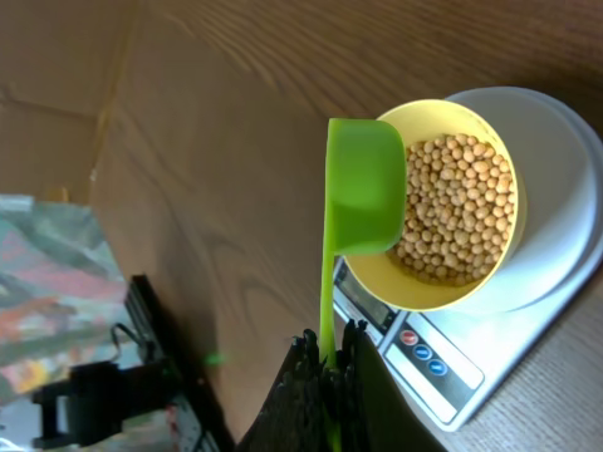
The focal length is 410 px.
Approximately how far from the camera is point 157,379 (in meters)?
0.549

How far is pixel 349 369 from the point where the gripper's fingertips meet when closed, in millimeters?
23

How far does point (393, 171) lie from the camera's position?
0.116 m

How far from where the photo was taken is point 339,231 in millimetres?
115

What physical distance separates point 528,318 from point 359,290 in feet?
0.432

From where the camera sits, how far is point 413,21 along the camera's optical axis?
32.5 cm

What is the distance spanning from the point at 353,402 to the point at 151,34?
78.7 centimetres

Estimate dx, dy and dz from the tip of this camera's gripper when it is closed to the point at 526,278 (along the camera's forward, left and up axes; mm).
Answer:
(127, -122, 5)

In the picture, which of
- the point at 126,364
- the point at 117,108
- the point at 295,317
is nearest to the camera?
the point at 295,317

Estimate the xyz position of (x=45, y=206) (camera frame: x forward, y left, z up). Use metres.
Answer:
(0.916, 0.561, 0.043)

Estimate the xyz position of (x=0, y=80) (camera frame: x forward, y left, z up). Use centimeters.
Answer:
(74.1, 53.3, 25.8)

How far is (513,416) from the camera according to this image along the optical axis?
26.0 centimetres

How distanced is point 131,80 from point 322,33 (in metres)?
0.509

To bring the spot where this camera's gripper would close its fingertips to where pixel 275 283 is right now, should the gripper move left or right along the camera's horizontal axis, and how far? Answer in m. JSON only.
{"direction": "left", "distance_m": 0.031}

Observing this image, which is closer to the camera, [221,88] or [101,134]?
[221,88]

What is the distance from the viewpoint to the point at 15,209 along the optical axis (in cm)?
88.4

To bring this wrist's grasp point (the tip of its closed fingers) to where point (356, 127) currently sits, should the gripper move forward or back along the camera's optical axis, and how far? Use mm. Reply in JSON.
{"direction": "forward", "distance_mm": 26}

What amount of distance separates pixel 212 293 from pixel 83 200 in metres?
0.585

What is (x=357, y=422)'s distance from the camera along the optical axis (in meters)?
0.062

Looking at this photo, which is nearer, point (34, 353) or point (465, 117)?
point (465, 117)

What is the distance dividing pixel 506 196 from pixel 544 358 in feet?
0.355

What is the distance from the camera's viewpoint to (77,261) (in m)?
1.039

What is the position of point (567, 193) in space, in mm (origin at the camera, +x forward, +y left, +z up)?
(207, -140, 17)

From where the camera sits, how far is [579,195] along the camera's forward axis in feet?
0.668

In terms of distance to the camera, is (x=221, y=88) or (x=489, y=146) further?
(x=221, y=88)

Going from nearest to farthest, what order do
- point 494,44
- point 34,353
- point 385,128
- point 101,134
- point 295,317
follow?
point 385,128, point 494,44, point 295,317, point 101,134, point 34,353

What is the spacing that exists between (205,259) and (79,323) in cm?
80.4
